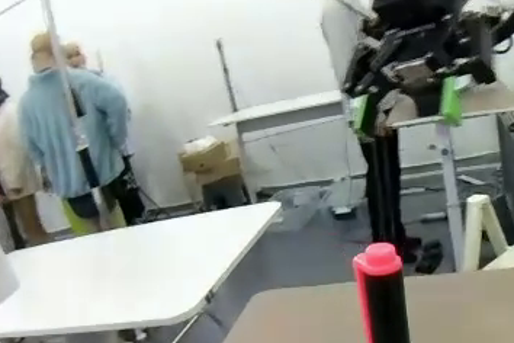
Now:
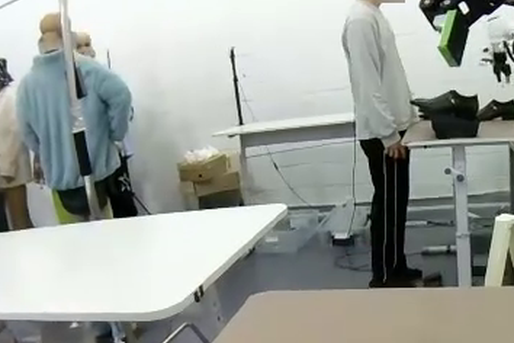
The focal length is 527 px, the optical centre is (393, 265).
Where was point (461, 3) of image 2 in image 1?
[370, 87]
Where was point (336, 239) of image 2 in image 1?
[337, 213]
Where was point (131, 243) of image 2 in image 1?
[145, 253]
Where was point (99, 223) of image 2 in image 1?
[111, 233]
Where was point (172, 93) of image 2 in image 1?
[164, 87]
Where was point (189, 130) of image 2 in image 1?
[185, 118]
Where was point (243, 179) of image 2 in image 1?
[243, 163]
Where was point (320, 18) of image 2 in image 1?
[301, 0]
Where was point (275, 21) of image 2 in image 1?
[258, 7]
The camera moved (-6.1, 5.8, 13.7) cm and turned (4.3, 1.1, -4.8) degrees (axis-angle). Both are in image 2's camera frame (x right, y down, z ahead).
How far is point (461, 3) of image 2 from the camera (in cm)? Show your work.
Same point in image 1: (370, 87)
Lens distortion: too large to triangulate
Depth by eye ≈ 35.0 cm
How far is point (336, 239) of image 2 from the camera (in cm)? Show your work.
Same point in image 1: (337, 213)
Lens distortion: small
With the camera's turn undone = (337, 213) rotated by (-4.3, -1.1, 4.8) degrees = (330, 248)
Shift in y = 248 - 239 = 9 px, too small to triangulate
Depth by eye ≈ 380.3 cm
